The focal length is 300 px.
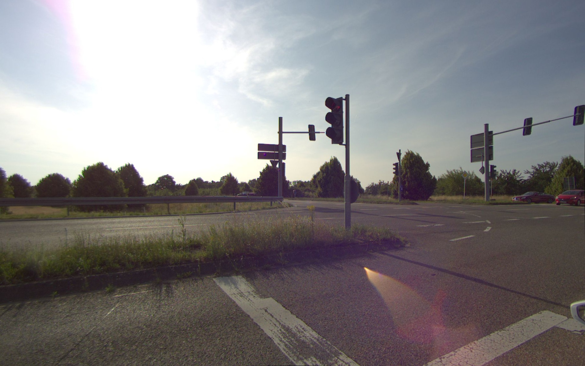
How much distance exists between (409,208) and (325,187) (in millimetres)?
36715

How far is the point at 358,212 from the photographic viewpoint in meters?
15.5

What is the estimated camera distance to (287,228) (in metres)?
6.66

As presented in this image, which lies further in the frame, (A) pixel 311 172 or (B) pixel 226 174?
(B) pixel 226 174

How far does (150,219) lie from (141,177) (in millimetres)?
50254

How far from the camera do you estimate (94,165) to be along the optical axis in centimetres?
3796

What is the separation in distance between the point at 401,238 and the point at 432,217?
688 cm

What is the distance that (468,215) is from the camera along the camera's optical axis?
14.8 meters

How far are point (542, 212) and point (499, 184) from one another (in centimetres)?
5790

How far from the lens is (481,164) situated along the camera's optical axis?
2928 centimetres

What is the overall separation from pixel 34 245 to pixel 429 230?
10.4 meters

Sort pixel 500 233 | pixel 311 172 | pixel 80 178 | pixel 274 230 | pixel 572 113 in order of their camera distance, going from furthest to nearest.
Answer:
pixel 311 172 > pixel 80 178 > pixel 572 113 > pixel 500 233 > pixel 274 230

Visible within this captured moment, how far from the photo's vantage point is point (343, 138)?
7746 millimetres

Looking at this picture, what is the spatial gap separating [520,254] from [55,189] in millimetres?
87089

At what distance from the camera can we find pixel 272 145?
85.6 ft

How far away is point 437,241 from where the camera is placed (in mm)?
7891

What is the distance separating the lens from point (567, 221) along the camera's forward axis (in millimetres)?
13029

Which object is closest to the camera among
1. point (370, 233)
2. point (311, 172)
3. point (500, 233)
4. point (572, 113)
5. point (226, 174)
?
point (370, 233)

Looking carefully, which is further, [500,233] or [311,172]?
[311,172]

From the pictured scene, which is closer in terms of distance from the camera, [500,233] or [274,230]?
[274,230]

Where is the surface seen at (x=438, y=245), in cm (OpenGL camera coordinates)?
(359, -144, -751)

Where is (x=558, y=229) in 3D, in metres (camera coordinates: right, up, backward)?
(9.27, -1.51, -10.53)

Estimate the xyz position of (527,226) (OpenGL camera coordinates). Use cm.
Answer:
(882, -149, -1135)
